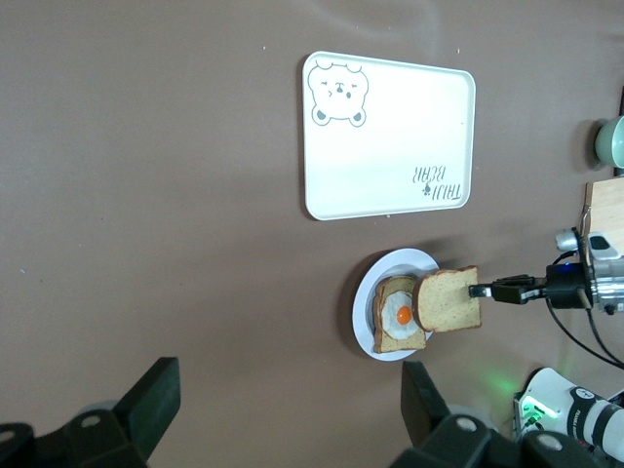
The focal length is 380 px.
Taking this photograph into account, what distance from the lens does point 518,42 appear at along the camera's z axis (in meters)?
0.799

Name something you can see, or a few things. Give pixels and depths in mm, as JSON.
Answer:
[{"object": "held slice", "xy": [448, 300], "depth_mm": 701}, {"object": "yolk", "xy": [404, 316], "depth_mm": 703}]

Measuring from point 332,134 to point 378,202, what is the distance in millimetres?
152

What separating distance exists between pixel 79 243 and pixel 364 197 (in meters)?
0.445

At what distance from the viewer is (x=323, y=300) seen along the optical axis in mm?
675

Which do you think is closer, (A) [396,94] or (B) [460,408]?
(A) [396,94]

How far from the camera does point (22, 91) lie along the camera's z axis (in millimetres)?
439

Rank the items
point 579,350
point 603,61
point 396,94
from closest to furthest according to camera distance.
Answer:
point 396,94, point 603,61, point 579,350

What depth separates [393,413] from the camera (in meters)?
0.799

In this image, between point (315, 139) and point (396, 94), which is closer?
point (315, 139)

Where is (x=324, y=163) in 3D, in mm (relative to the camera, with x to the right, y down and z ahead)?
(15, -125, 631)

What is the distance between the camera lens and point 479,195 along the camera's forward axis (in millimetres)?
816

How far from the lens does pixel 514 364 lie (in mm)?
972

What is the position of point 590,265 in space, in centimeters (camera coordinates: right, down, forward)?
(40.9, 4.1, 55.6)

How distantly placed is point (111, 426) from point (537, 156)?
1006 mm

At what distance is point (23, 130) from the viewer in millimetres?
445

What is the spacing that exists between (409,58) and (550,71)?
0.417m

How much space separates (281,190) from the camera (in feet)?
1.989
